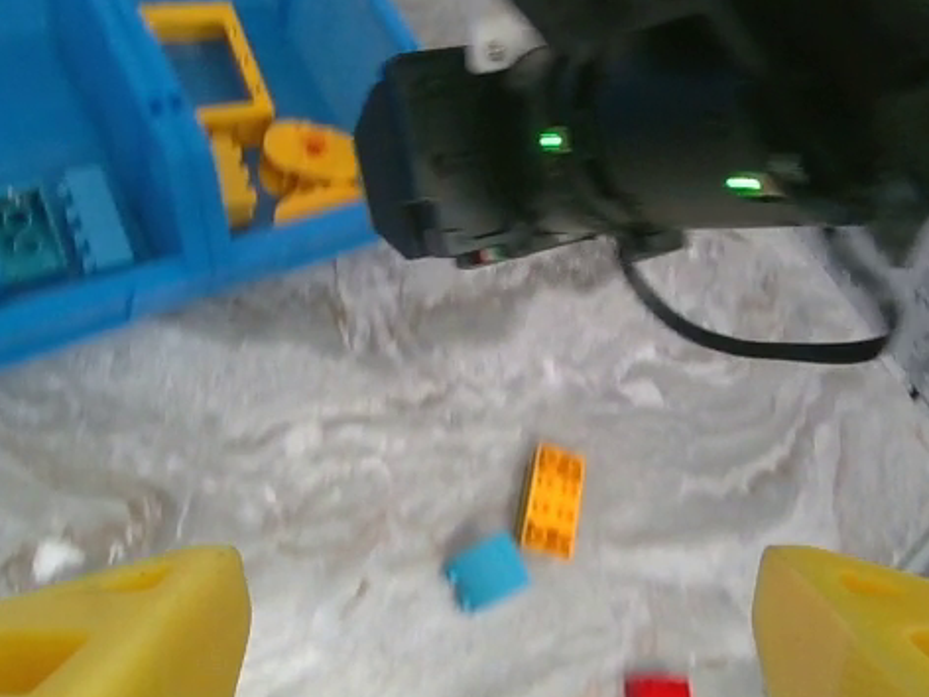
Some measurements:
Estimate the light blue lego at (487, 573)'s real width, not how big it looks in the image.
4.1 cm or so.
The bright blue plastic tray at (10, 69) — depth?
The bright blue plastic tray at (10, 69) sits about 47.2 cm away.
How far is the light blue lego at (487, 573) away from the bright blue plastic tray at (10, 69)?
approx 41.6 cm
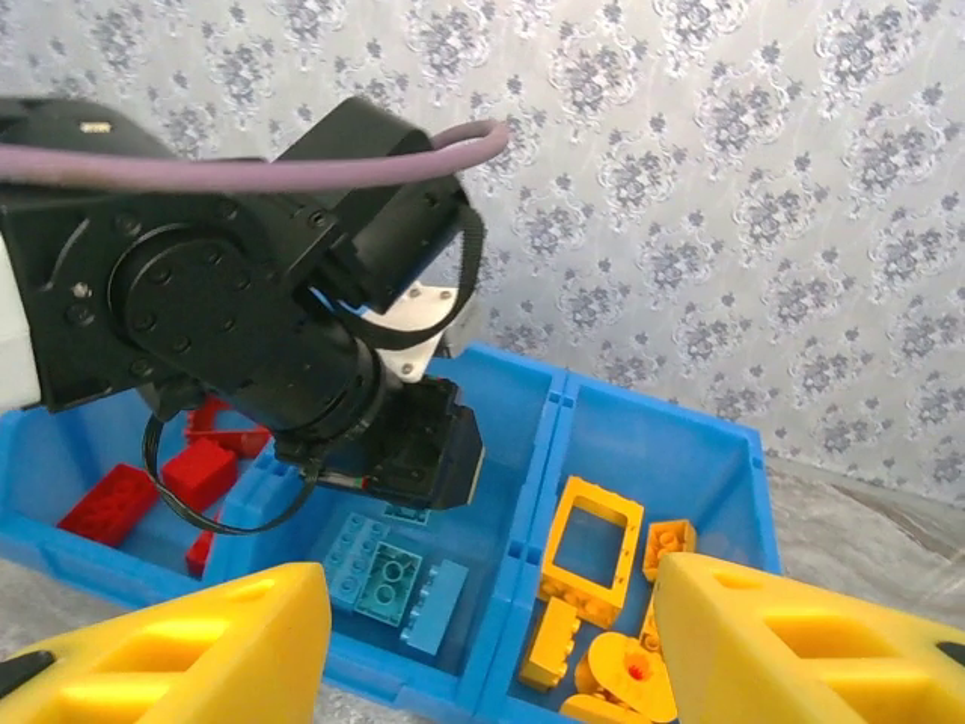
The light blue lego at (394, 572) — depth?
The light blue lego at (394, 572) sits about 40.3 cm away.
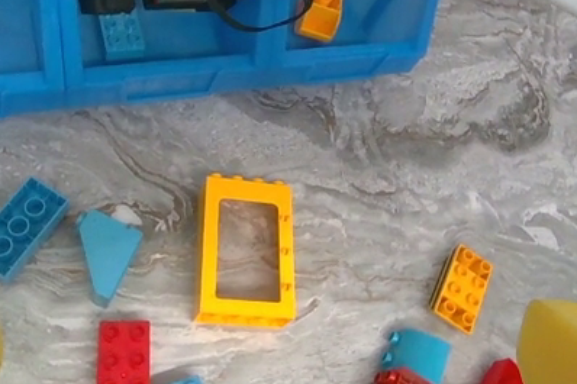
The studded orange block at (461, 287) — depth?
The studded orange block at (461, 287) sits about 42.9 cm away.
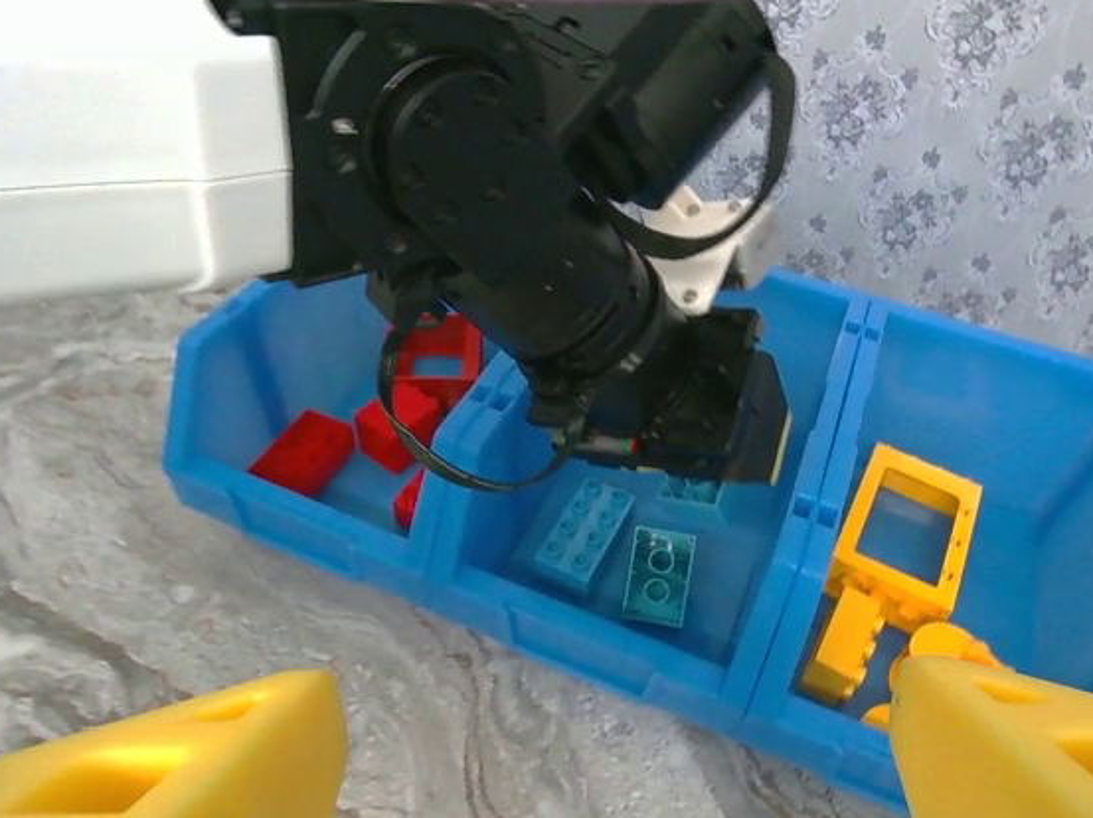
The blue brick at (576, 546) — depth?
The blue brick at (576, 546) sits about 40.7 cm away.
